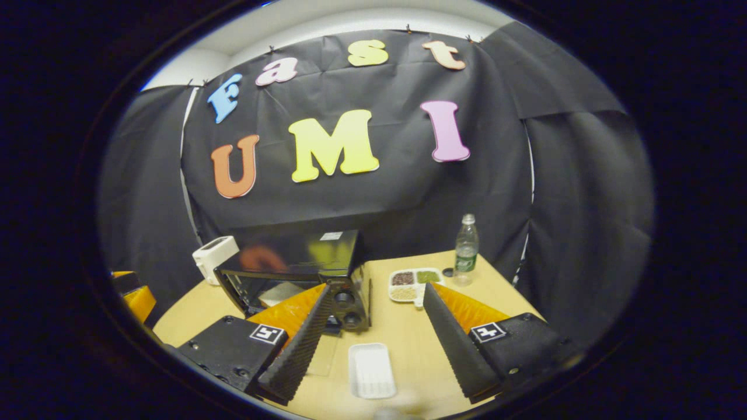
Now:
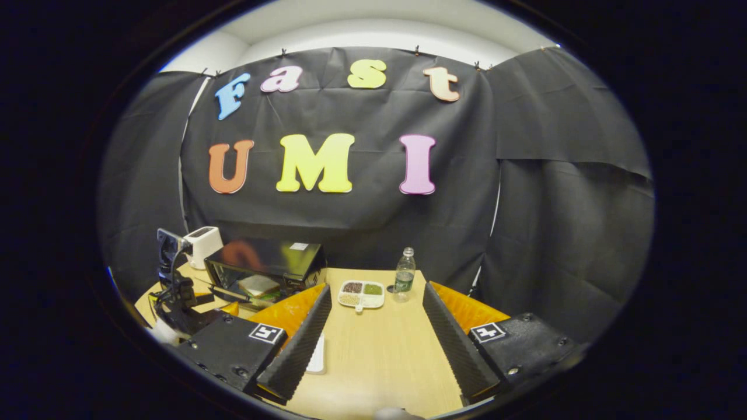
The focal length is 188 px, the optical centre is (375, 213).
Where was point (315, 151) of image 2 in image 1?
[330, 132]
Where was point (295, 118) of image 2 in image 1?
[300, 104]
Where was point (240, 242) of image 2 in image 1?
[258, 244]
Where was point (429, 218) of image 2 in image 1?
[468, 187]
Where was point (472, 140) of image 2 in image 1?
[490, 103]
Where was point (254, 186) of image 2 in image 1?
[267, 183]
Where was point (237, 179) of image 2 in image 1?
[247, 178]
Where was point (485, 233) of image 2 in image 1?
[527, 196]
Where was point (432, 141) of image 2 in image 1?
[453, 106]
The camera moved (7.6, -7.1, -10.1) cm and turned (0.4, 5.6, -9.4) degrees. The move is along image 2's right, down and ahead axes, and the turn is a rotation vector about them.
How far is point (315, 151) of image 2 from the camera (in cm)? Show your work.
Same point in image 1: (330, 132)
Lens distortion: too large to triangulate
Estimated depth ≈ 69.3 cm
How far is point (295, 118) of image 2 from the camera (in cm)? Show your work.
Same point in image 1: (300, 104)
Lens distortion: too large to triangulate
Estimated depth ≈ 65.7 cm
